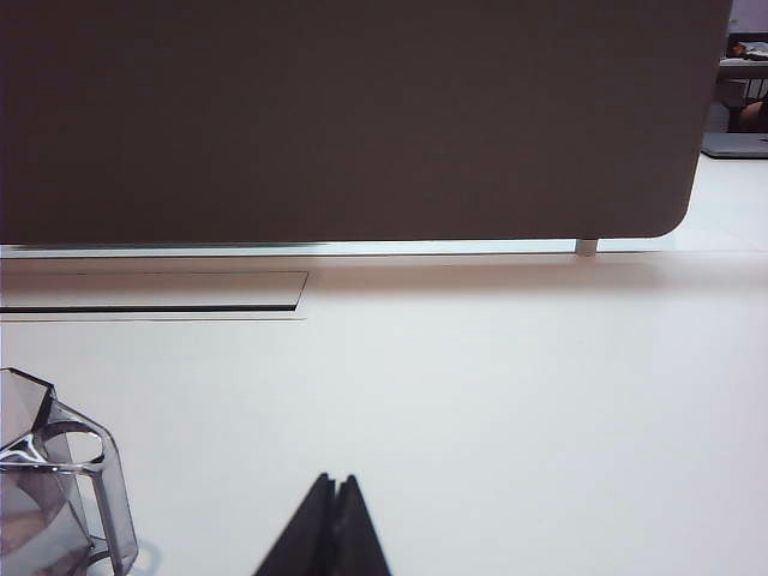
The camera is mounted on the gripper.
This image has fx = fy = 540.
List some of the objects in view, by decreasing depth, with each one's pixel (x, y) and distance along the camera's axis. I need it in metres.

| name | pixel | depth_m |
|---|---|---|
| gray laptop | [714, 145] | 1.121 |
| dark brown panel | [304, 120] | 0.572 |
| clear plastic pitcher | [45, 532] | 0.232 |

